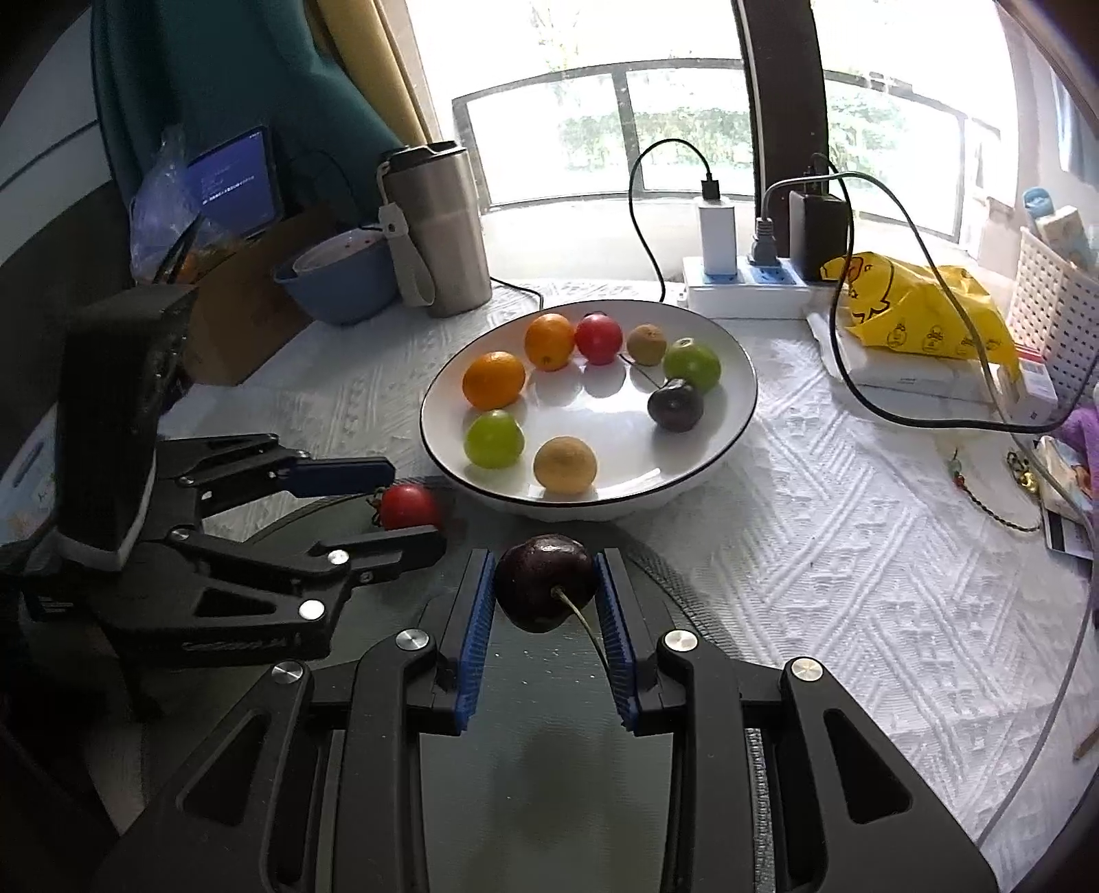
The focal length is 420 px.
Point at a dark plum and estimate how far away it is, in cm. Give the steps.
Location: (676, 406)
Edges: (657, 425), (695, 387)
Size in pixels = √((695 - 657)² + (425 - 387)²) = 54 px
True size ≈ 2.6 cm
Distance = focal length · true size / size in pixels = 420 · 2.6 / 54 = 20.2 cm
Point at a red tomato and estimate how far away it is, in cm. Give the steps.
Location: (599, 339)
Edges: (598, 313), (598, 366)
Size in pixels = 366 - 313 = 53 px
True size ≈ 3.3 cm
Distance = focal length · true size / size in pixels = 420 · 3.3 / 53 = 26.2 cm
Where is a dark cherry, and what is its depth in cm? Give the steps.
Location: (545, 583)
Edges: (502, 610), (586, 550)
Size in pixels = √((586 - 502)² + (610 - 550)²) = 103 px
True size ≈ 2.9 cm
Distance = focal length · true size / size in pixels = 420 · 2.9 / 103 = 11.8 cm
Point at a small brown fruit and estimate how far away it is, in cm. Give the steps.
Location: (646, 345)
Edges: (646, 324), (646, 367)
Size in pixels = 367 - 324 = 43 px
True size ≈ 2.6 cm
Distance = focal length · true size / size in pixels = 420 · 2.6 / 43 = 25.4 cm
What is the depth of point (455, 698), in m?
0.07
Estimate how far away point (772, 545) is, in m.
0.15
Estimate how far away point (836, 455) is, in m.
0.18
